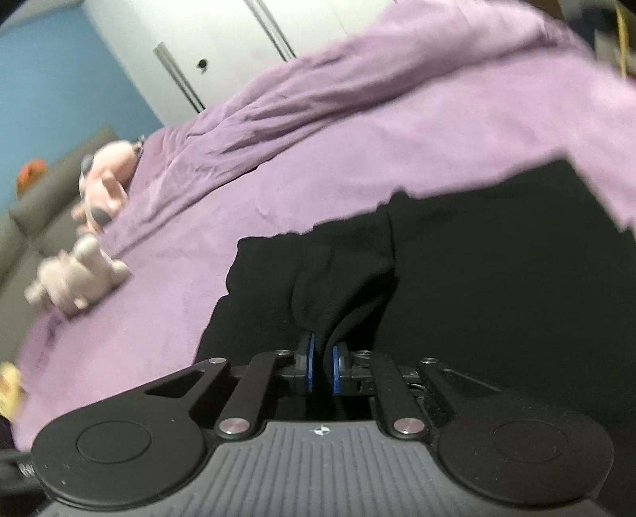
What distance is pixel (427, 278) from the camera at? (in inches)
~6.2 inches

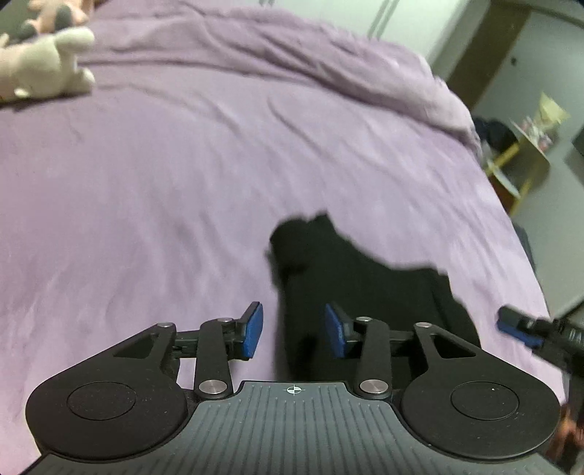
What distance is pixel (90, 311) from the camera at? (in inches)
~6.8 inches

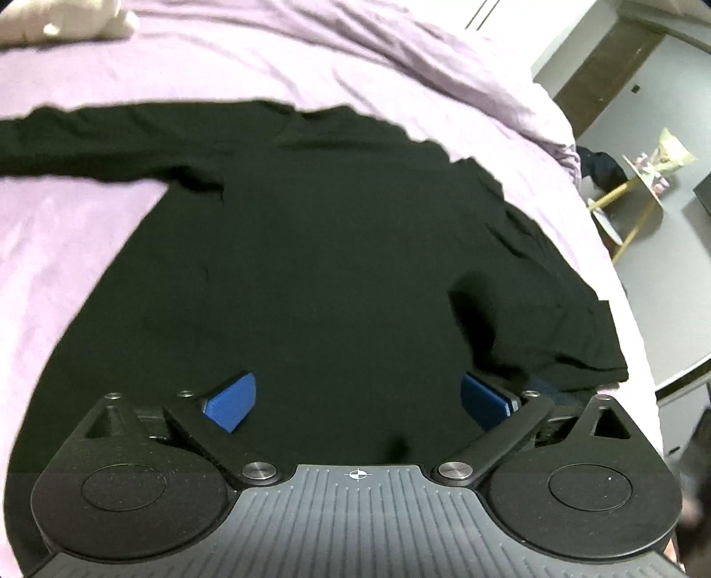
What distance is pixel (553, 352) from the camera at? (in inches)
~10.6 inches

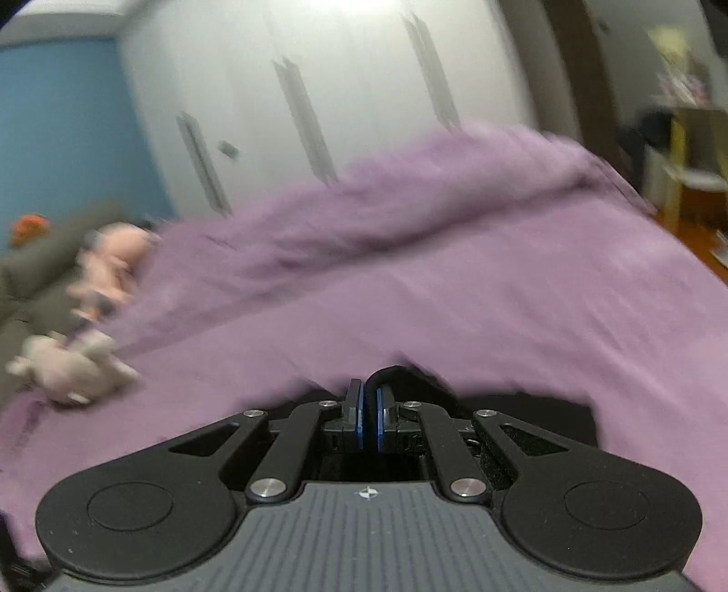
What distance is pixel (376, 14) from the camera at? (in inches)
~52.5 inches

